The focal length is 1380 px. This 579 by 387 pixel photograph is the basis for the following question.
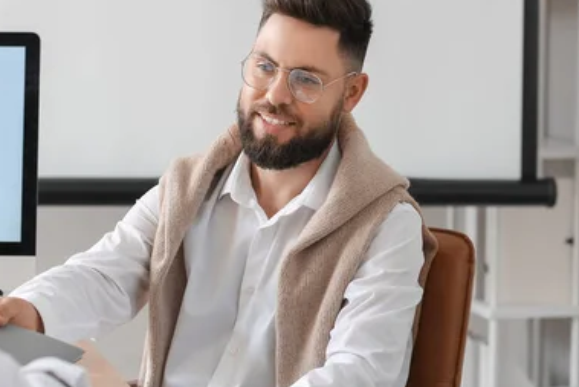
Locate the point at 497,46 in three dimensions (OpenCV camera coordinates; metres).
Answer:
(0.51, -0.36, 3.40)

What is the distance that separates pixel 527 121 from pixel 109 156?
3.39 ft

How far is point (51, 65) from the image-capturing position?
329 cm

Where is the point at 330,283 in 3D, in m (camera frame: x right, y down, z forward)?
(0.06, 0.13, 1.97)

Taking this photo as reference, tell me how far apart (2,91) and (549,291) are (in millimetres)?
1866

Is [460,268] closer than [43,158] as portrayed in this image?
Yes

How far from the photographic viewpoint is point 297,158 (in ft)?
6.84

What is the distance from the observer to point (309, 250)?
2006 mm

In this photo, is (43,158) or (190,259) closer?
(190,259)

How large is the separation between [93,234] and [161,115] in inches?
15.8

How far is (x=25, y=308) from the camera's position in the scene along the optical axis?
1896mm

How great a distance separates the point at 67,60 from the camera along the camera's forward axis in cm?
330

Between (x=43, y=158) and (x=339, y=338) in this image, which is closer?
(x=339, y=338)

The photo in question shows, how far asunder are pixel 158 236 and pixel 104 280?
107 mm

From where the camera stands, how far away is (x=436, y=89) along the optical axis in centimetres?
339

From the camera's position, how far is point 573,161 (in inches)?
142

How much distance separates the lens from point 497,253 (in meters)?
3.52

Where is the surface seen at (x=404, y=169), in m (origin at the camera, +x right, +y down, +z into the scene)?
(0.28, -0.06, 3.41)

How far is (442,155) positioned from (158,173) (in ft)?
2.30

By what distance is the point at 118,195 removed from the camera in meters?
3.29

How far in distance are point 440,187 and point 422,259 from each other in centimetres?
140
